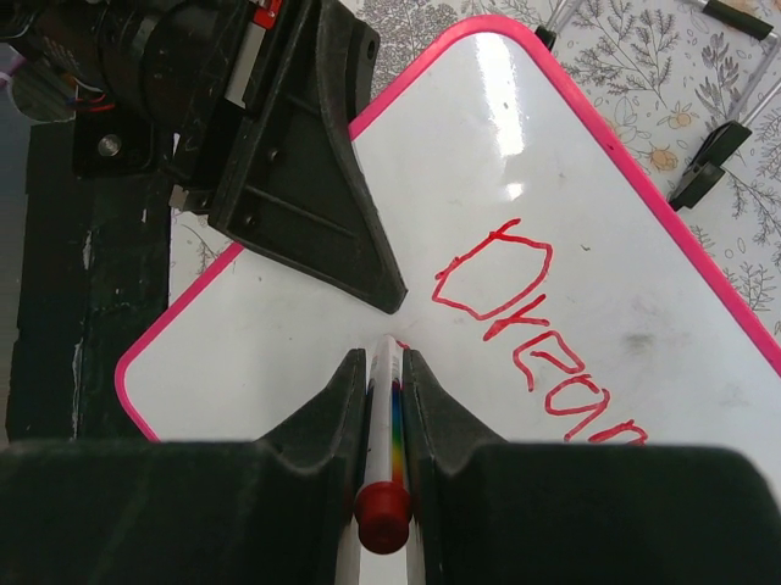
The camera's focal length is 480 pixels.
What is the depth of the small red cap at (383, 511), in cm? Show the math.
Real span ~ 1.1 cm
Opposite edges: (383, 482), (383, 553)
Apparent span = 553 - 482 = 71 px
Depth = focal length * real span / apparent span = 480 * 1.1 / 71 = 7.4 cm
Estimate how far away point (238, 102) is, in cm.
17.6
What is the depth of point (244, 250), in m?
0.224
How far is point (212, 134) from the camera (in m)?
0.181
